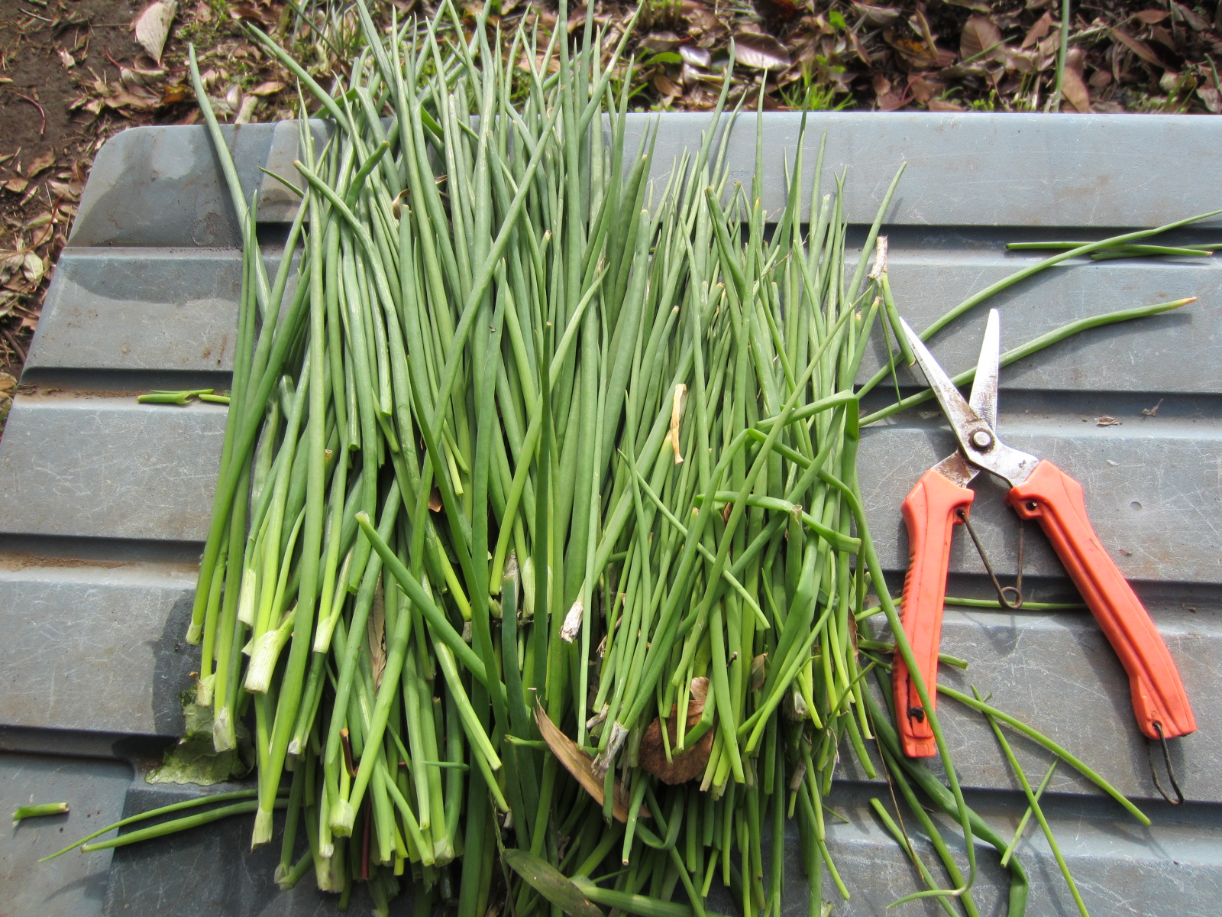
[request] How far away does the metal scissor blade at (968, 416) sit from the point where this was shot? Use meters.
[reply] 0.335 meters
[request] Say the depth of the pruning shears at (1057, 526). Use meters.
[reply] 0.325 meters
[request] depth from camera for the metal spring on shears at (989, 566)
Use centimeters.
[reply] 32.5 centimeters
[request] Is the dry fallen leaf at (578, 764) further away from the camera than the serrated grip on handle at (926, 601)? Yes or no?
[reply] no
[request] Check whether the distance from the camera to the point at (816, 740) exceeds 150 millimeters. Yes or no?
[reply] yes
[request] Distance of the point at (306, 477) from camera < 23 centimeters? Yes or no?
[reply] no
